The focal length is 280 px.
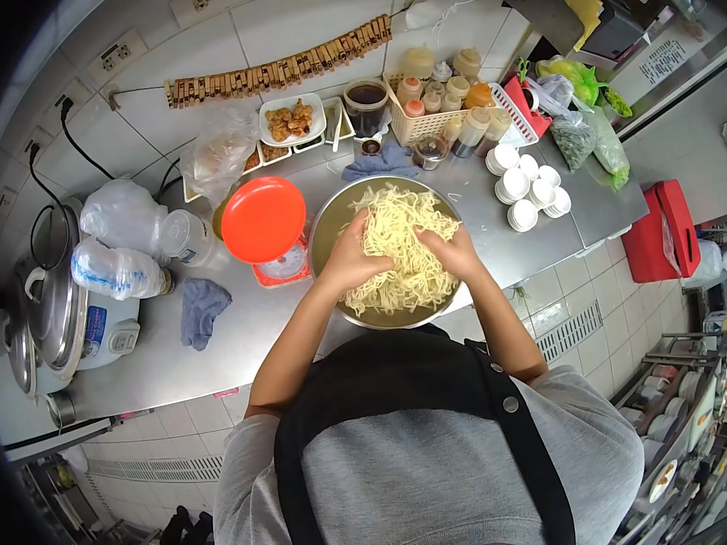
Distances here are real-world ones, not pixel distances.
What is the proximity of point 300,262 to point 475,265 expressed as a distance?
36.5 centimetres

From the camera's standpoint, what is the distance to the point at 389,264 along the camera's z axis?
37.0 cm

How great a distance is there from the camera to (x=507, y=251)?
630mm

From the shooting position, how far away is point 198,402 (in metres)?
1.29

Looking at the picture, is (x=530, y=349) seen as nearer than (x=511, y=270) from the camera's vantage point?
Yes

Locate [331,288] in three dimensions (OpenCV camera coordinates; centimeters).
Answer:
(-4.1, 2.0, 35.5)

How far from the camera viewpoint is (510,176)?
0.58m

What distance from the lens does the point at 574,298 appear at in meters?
1.39

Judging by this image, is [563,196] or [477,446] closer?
[477,446]

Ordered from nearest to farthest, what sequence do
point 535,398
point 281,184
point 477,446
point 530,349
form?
point 477,446 → point 535,398 → point 530,349 → point 281,184

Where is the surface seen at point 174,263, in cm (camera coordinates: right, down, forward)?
(-50.6, -2.4, 62.1)

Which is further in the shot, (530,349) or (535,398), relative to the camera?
(530,349)

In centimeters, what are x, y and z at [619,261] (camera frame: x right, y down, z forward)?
(185.4, -8.4, 140.4)

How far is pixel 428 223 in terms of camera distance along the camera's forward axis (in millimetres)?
376

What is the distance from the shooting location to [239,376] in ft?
1.92

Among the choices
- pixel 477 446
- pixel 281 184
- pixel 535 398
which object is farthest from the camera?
pixel 281 184

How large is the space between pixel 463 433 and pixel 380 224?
0.27 meters

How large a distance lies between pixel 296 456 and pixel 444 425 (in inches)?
5.12

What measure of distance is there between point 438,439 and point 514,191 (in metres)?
0.60

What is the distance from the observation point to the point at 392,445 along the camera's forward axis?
0.18 m

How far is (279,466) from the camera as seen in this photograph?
0.636 feet

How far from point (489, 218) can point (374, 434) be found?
60.8cm

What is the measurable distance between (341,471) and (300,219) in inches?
15.71
